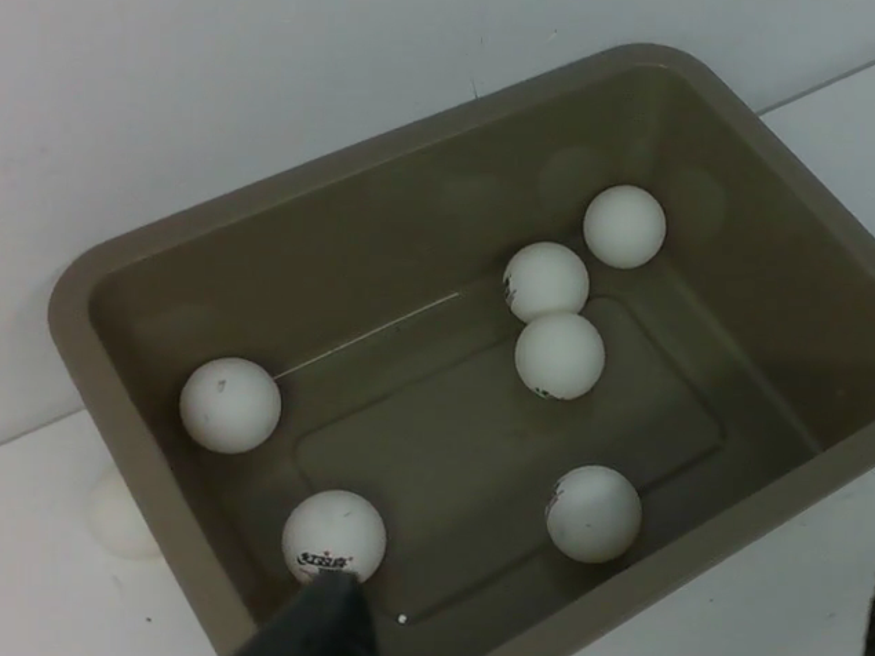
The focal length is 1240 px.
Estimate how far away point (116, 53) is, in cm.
41.7
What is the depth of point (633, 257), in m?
0.60
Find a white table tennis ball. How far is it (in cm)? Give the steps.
Pixel: (562, 357)
Opposite edges: (514, 356), (604, 356)
Span in pixels = 604 - 514 = 90 px
Physical span ≈ 3.9 cm
Distance = focal length · physical span / span in pixels = 1240 · 3.9 / 90 = 53.7 cm
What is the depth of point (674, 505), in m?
0.55
